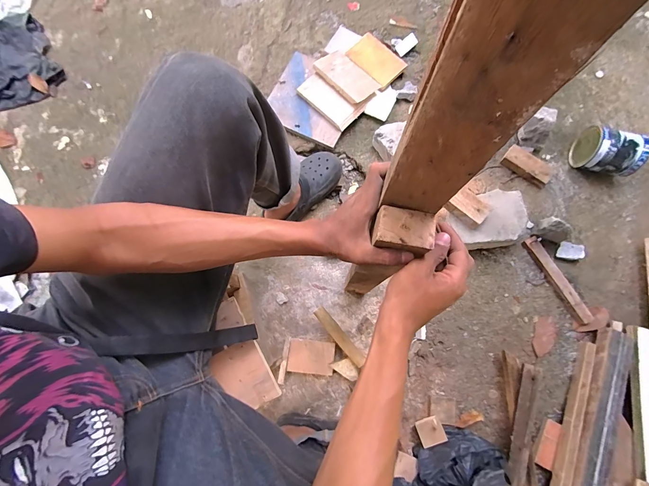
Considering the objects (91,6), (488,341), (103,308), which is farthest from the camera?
(91,6)

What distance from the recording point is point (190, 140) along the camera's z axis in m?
0.340

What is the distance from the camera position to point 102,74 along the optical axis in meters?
0.991

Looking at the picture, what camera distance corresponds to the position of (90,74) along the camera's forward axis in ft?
3.235

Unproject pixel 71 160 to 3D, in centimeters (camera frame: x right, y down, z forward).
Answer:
(-76.8, -25.3, 92.7)

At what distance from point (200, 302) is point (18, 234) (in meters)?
0.228

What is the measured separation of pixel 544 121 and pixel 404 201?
75.9 cm

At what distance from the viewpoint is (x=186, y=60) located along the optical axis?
33.8 centimetres

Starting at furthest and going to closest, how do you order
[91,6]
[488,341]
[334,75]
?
1. [91,6]
2. [334,75]
3. [488,341]

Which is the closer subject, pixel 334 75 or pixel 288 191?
pixel 288 191

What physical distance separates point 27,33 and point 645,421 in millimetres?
2015

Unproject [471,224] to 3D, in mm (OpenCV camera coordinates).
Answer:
(367, -47, 757)

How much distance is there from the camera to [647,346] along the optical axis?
716 mm

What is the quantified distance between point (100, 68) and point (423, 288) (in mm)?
1234

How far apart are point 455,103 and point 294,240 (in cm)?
23.6

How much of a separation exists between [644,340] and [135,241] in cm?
105.8

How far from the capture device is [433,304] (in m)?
0.308

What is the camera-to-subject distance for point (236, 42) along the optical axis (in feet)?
3.274

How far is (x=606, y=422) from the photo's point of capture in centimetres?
63.8

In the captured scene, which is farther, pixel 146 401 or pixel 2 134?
pixel 2 134

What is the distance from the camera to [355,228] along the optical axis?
352mm

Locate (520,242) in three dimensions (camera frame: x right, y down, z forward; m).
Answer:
(0.527, -0.002, 0.818)

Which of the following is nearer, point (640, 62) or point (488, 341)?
point (488, 341)
